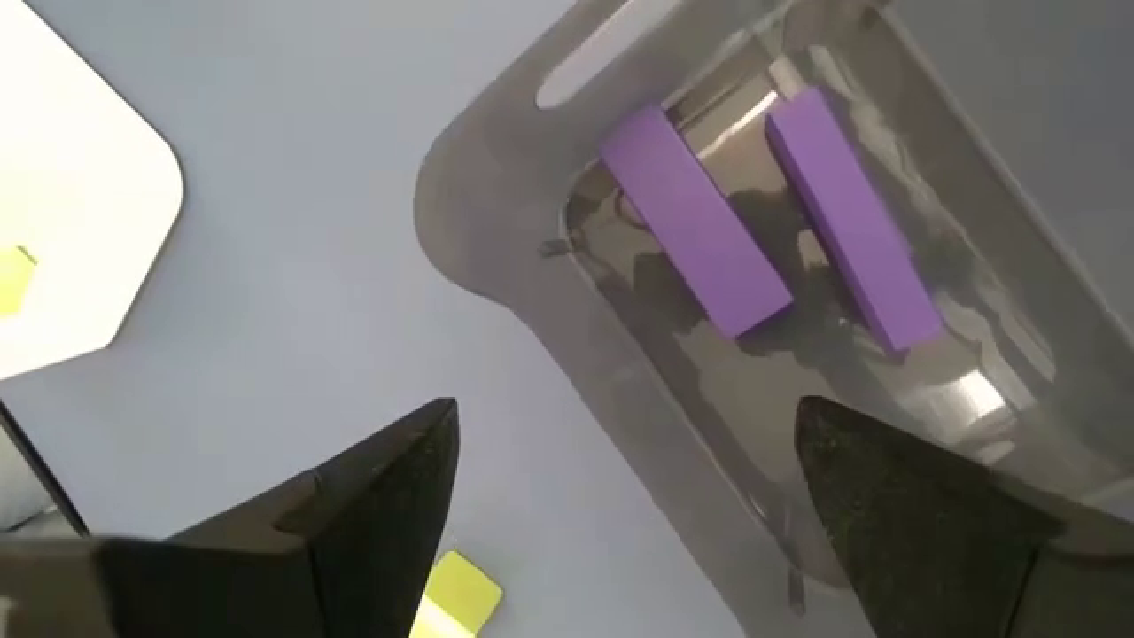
Q: The yellow-green block located at 18,264 stays where it is. Does the purple bar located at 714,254 need to be moved left or right to reach it? Return JSON.
A: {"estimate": "left"}
Q: The purple bar is the target. Does the yellow-green block located at 18,264 need to go farther from the camera or closer to it to reach it? Answer with one word. Return JSON.
A: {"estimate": "closer"}
Q: Robot gripper fingers open to 4.1 cm: is the purple bar too wide to fit between them? Return JSON.
A: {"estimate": false}
